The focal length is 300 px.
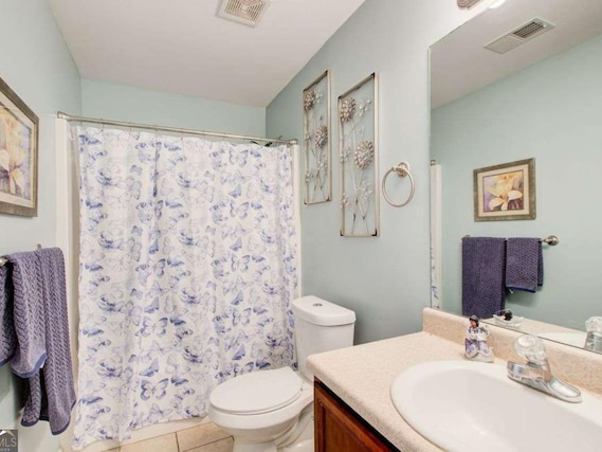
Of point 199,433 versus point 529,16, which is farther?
point 199,433

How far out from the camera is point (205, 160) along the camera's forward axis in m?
1.94

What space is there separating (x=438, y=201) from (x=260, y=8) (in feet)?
4.30

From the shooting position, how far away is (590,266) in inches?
31.5

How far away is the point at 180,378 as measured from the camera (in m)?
1.85

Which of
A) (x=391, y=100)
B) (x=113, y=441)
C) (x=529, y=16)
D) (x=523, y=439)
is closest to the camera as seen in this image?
(x=523, y=439)

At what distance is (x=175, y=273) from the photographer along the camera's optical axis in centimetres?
182

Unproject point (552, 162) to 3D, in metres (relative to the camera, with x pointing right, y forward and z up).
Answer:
(0.69, 0.85, 0.18)

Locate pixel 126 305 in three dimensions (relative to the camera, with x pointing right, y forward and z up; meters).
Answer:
(-1.04, 1.72, -0.47)

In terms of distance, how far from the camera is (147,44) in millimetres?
1803

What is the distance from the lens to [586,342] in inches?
31.8

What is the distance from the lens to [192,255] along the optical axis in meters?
1.86

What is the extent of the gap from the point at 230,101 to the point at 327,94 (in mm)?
1201

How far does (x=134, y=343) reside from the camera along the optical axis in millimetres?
1683

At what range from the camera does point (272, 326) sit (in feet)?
7.05

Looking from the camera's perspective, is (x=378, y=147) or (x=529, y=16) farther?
(x=378, y=147)

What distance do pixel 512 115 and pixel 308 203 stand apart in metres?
1.30

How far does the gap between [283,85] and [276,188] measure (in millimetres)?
866

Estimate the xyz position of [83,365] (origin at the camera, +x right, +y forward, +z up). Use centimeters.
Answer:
(-123, 162, -78)

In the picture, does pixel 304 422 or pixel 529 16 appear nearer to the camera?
pixel 529 16

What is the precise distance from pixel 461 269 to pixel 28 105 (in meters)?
1.81

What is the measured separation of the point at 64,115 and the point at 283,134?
1449 mm

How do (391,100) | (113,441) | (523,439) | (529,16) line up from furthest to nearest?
(113,441)
(391,100)
(529,16)
(523,439)
